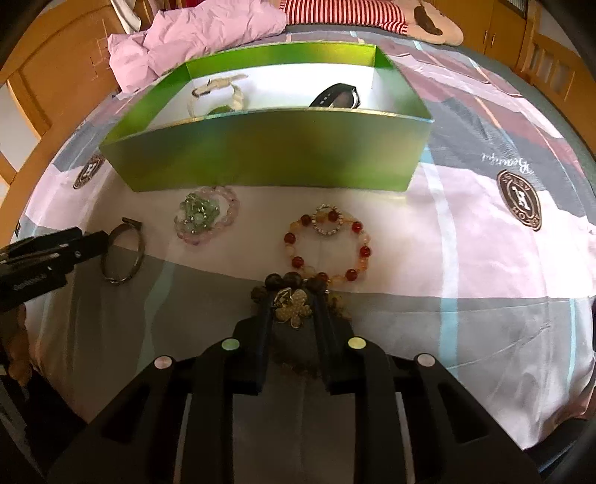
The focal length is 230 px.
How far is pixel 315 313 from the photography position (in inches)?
4.09

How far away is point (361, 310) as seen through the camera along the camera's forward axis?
0.134 m

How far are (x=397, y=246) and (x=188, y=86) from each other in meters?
0.347

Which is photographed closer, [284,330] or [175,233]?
[284,330]

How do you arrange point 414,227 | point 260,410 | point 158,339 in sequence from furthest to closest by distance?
point 414,227, point 158,339, point 260,410

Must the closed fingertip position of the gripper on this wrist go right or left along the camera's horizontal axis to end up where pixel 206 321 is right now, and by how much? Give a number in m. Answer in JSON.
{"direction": "left", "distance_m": 0.059}

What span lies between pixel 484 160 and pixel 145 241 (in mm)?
367

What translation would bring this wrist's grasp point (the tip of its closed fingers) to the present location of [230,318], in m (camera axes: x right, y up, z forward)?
(-0.042, -0.012, 0.009)

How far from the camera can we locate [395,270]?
14.3 cm

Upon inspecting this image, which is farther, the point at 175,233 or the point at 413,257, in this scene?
the point at 175,233

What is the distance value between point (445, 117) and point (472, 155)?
76mm

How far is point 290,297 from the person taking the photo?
12.6 centimetres

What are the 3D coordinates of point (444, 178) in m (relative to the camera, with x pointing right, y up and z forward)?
(0.141, 0.060, 0.177)

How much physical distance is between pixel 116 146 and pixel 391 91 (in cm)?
26.7

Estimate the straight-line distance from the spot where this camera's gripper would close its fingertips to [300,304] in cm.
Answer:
0.7

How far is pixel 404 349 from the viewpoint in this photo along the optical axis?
119 millimetres

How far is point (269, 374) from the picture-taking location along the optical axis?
0.120 m

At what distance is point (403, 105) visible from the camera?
154 millimetres

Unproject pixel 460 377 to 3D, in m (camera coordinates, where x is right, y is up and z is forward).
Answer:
(0.110, -0.090, 0.102)

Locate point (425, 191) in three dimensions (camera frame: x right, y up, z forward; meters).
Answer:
(0.113, 0.043, 0.171)

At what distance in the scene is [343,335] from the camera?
0.086 m

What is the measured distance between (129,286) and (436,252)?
245mm

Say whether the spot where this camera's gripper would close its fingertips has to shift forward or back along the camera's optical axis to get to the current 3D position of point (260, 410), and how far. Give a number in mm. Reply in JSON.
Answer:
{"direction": "back", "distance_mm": 20}

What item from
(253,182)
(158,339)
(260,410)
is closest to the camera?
(260,410)

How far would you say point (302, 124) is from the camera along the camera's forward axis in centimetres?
12.8

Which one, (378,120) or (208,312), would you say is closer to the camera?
(378,120)

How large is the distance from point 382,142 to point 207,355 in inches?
5.89
